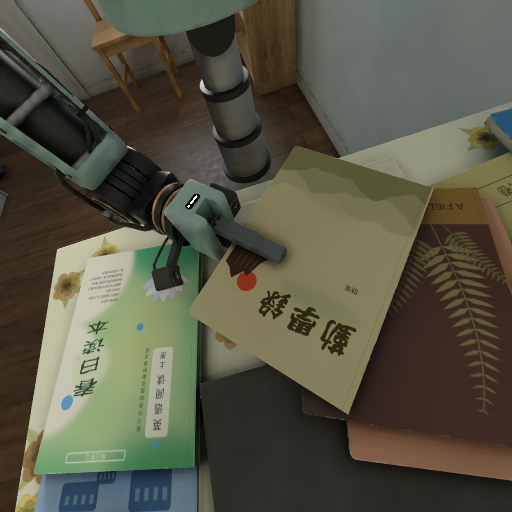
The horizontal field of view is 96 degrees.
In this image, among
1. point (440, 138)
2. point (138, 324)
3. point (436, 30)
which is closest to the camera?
point (138, 324)

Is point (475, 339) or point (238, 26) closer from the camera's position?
point (475, 339)

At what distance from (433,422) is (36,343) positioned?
5.376ft

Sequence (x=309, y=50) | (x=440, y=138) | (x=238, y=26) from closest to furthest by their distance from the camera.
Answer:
(x=440, y=138)
(x=309, y=50)
(x=238, y=26)

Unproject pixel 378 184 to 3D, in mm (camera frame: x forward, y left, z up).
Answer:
(248, -131, 77)

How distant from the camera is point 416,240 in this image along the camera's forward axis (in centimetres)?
24.1

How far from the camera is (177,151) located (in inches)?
62.99

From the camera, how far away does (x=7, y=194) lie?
1.729 m

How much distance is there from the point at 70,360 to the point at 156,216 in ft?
0.737

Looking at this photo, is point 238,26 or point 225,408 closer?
point 225,408

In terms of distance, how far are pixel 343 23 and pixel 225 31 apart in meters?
0.863

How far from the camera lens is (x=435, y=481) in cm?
19.3

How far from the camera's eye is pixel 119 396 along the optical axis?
26.8 cm

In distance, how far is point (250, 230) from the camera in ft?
0.753

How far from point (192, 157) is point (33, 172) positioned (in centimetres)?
132.6

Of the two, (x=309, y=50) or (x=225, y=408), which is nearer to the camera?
(x=225, y=408)

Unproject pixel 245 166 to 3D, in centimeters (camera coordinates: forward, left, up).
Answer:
(70.5, 3.2, 27.2)

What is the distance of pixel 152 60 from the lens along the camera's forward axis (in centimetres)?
201.2

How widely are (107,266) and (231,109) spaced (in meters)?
0.453

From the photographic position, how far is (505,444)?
0.168 m

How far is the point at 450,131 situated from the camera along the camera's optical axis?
358mm

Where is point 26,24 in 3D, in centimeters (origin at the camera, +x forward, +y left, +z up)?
(164.8, 163.4, 164.8)

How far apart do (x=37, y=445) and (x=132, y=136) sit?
6.529 feet
